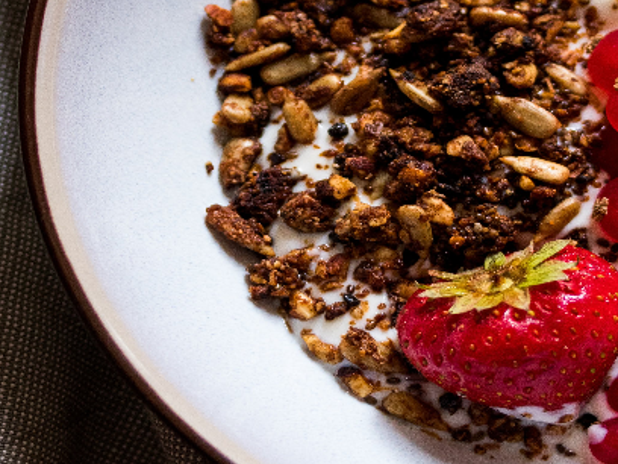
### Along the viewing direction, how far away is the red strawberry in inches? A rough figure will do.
Approximately 8 in

